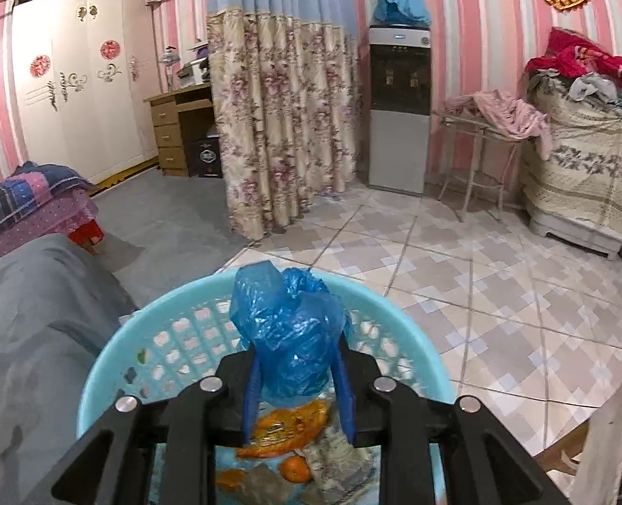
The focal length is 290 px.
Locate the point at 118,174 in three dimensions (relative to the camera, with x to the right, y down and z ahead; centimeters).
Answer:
(-188.9, -78.8, 228.5)

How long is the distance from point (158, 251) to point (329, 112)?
1.064 m

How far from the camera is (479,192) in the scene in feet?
5.128

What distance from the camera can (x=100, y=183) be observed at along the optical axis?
212.6 centimetres

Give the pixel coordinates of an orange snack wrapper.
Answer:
[290,427]

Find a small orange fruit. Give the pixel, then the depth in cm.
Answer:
(296, 469), 26.8 cm

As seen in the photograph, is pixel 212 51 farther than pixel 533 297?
No

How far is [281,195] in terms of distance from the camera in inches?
46.65

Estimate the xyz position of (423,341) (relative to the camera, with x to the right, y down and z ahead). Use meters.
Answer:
(0.076, 0.059, 0.174)

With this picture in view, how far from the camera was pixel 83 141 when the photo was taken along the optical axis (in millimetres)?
1829

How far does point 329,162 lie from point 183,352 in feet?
4.271

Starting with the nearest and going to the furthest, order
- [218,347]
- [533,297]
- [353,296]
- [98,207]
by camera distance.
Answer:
[353,296], [218,347], [533,297], [98,207]

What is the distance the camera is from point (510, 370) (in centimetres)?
63.1

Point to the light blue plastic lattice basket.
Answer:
[118, 369]

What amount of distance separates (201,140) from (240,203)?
48.90 inches

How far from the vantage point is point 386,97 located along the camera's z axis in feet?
4.650

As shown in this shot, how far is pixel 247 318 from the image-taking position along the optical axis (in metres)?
0.100

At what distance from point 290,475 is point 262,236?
0.981m

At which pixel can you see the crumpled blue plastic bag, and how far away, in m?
(290, 336), 0.092 m

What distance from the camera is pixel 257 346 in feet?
0.306

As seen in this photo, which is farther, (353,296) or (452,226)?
(452,226)
